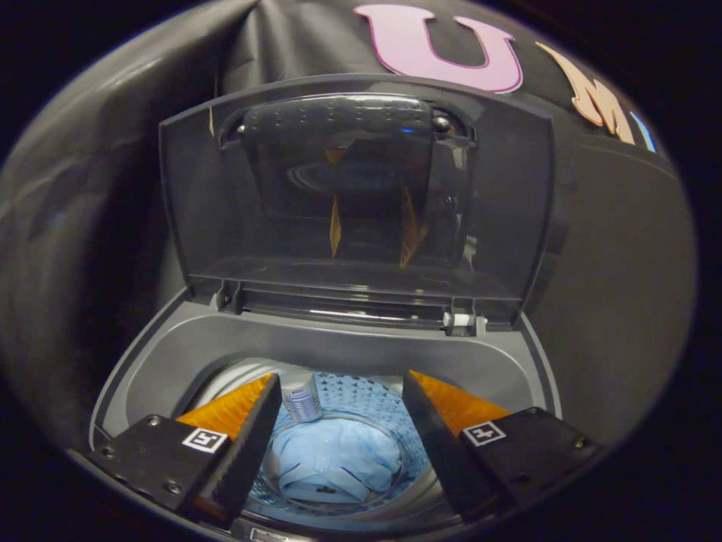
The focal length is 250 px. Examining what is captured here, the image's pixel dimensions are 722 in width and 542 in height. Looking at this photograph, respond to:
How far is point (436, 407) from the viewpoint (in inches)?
3.69

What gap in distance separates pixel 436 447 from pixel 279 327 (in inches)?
6.70

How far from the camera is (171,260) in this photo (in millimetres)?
292

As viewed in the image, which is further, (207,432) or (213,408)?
(213,408)

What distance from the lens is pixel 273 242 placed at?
200mm

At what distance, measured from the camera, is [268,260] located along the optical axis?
0.21 meters

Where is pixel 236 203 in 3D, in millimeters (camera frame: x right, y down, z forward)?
(-104, -67, 183)

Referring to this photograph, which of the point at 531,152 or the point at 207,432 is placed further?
the point at 531,152

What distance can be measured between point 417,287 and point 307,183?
130 millimetres

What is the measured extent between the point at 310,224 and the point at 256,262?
0.07m

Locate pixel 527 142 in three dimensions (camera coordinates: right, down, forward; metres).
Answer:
(0.124, -0.109, 0.124)

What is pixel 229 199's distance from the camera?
181 mm

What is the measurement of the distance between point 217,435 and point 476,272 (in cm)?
21.4

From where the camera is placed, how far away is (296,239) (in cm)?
19.5

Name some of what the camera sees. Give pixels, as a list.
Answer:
- raised lid (353, 203)
- light blue clothes (335, 463)
- drum (376, 398)
- washing machine (158, 361)

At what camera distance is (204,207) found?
189mm

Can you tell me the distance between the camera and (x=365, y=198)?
0.17 meters

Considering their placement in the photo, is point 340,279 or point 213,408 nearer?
point 213,408
